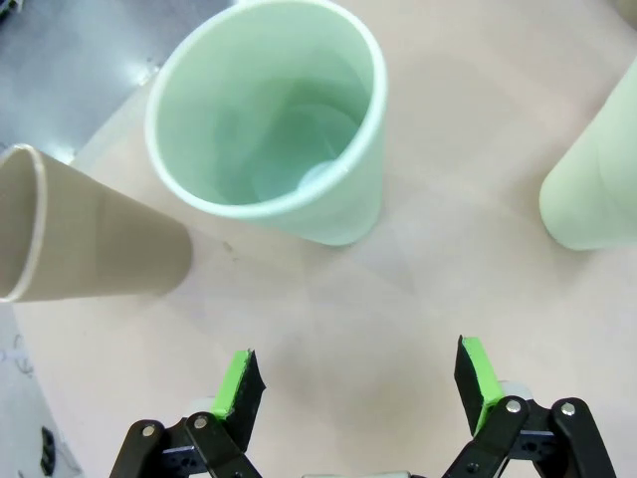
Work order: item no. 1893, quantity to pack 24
From this vantage point, how far off is the point at <289, 366>? Use millimeters. Leave out the unit. 258
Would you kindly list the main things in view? Three cups, gripper fingers, a pale surface
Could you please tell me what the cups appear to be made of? Plastic, by the look of it
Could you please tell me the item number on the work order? 1893
Please compute the straight-line distance between the point at <575, 18> and the side tan cup at <91, 240>. Use millimeters. Leave out the unit. 446
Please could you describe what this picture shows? Two pale green cups and a tan one rest on a light surface, with a pair of black and bright green gripper fingers at the bottom edge.
At what distance from the camera does the side tan cup at <91, 240> appear? Use millimeters. Leave out the unit. 169
